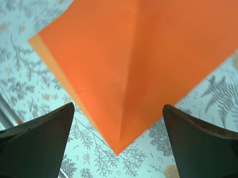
**Question:** What depth does the camera see the paper at [130, 59] at? [inches]
**Answer:** approx. 11 in

**Question:** Does the paper at [130, 59] sit on the left-hand side of the gripper in this picture? (Y/N)
**Answer:** N

